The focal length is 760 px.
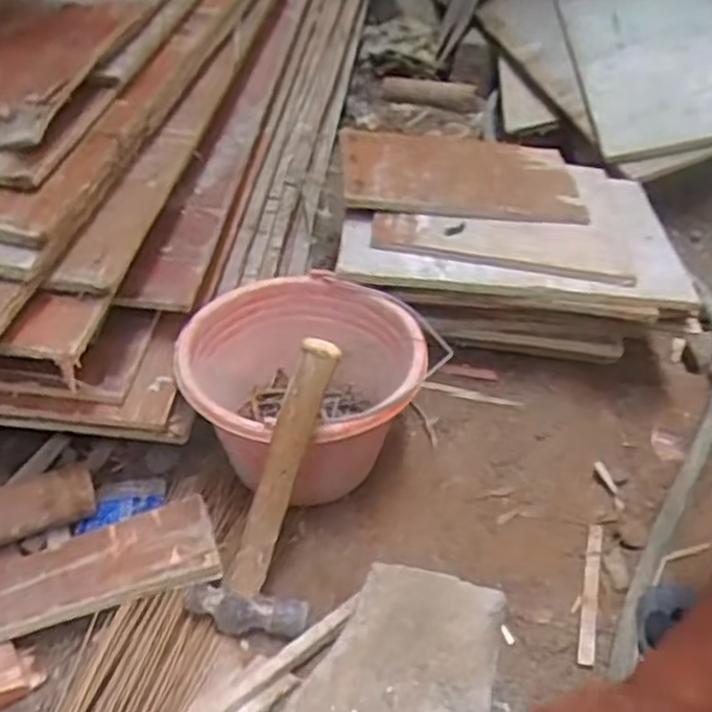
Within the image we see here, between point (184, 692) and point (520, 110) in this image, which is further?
point (520, 110)

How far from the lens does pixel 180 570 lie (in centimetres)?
73.0

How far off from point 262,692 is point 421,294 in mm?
460

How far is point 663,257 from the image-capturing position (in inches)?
37.86

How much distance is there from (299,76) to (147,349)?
0.74 meters

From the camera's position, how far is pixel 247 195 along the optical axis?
104.1cm

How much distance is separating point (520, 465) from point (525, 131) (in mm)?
843

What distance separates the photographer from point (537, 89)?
1.52m

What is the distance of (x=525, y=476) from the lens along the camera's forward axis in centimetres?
90.1

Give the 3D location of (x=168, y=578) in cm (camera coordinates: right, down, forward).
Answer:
(-17.9, 21.3, 72.6)

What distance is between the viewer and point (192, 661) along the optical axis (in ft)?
2.29

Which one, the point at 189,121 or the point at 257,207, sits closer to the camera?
the point at 189,121

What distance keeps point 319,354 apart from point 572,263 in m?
0.42

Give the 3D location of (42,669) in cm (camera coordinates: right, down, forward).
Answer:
(-29.9, 29.9, 72.3)

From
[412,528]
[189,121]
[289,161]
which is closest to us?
[412,528]

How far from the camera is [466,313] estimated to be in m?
0.93

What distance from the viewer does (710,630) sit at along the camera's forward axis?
0.43m

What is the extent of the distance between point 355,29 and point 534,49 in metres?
0.46

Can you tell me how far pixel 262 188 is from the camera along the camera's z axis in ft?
3.59

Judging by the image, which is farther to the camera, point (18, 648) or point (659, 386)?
point (659, 386)

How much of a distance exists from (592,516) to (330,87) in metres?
1.04

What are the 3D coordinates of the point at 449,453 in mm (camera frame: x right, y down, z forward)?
(111, 116, 902)

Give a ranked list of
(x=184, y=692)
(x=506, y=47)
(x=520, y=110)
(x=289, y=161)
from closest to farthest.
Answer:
(x=184, y=692) < (x=289, y=161) < (x=520, y=110) < (x=506, y=47)
